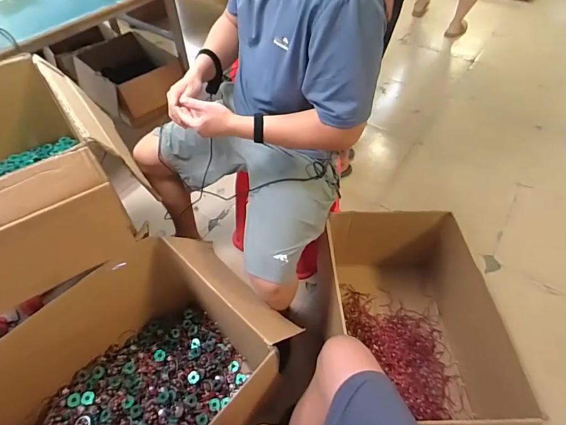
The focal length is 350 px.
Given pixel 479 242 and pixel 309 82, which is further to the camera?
pixel 479 242

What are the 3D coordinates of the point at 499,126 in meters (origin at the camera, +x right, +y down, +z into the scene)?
(1.132, -0.451, 1.845)

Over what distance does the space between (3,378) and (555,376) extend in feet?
5.890

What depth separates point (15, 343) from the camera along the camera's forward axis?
0.888 m

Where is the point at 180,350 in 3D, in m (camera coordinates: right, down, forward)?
(-0.330, 0.438, 1.144)

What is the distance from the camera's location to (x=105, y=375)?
105.2cm

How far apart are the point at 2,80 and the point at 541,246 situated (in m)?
1.943

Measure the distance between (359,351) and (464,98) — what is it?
1862mm

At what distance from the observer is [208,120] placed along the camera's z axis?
2.450 feet

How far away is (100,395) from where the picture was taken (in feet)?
3.320

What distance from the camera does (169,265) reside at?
42.74 inches

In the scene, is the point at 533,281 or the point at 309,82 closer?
the point at 309,82

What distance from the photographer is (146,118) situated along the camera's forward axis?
189.8cm

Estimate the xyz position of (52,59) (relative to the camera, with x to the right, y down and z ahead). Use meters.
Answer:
(-1.357, -0.905, 1.967)

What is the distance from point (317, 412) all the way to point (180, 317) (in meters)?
0.622

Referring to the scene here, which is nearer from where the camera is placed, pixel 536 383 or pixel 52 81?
pixel 52 81

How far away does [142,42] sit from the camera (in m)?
2.127

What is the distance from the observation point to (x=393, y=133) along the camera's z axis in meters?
2.136

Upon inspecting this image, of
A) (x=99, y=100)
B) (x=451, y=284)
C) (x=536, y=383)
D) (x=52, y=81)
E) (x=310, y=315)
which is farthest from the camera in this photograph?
(x=99, y=100)

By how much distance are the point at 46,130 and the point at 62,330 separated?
59.7 centimetres

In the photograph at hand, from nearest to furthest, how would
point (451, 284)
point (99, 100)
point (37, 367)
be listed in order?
point (37, 367)
point (451, 284)
point (99, 100)

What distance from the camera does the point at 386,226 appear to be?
1.218 metres

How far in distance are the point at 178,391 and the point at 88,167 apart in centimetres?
72.3
